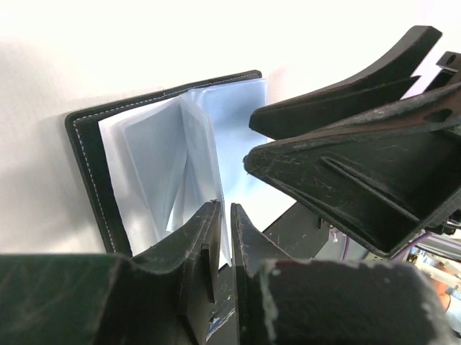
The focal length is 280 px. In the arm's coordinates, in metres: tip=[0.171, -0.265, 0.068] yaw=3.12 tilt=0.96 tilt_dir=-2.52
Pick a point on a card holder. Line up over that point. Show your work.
Card holder: pixel (82, 126)
Going straight down, the gripper lands at: (162, 181)
Gap right in the image ≈ -0.041 m
Gap up in the image ≈ 0.042 m
Image right, in the arm's axes = (cos(yaw), sin(yaw)) = (cos(3.12), sin(3.12)) = (-1.000, 0.022)
Image up, in the arm's axes = (-sin(yaw), cos(yaw)) = (-0.022, -1.000)
Move = gap right * image right + gap up * image up = -0.041 * (-1.000, 0.022) + 0.042 * (-0.022, -1.000) = (0.040, -0.043) m
New position = tip + move = (0.171, -0.265) + (0.040, -0.043) = (0.211, -0.308) m
Distance to move = sqrt(0.040^2 + (-0.043)^2) = 0.059 m
Lined up before moving (within 0.02 m)? 0.059 >= 0.02, so no
